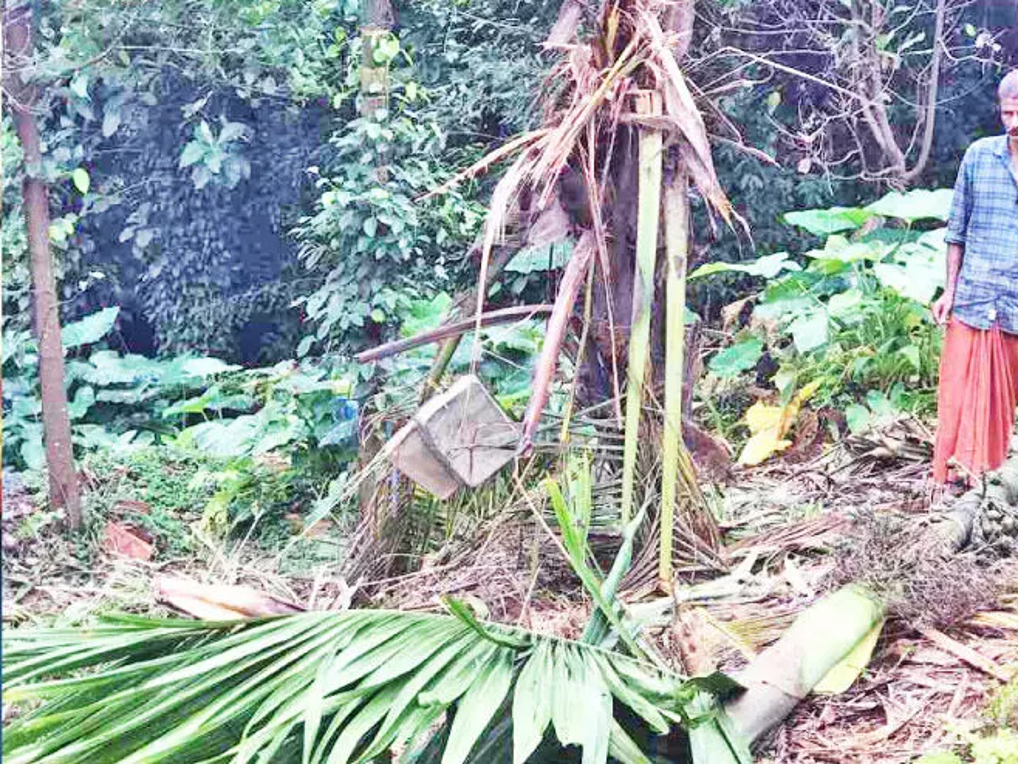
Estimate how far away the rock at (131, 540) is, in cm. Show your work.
Edges: (102, 533), (155, 553)
True span ≈ 19.1 cm
Span in pixels = √((155 − 102)² + (553 − 533)²) = 57 px
Focal length ≈ 1290 px
Distance = focal length × true span / span in pixels = 1290 × 19.1 / 57 = 432.3 cm
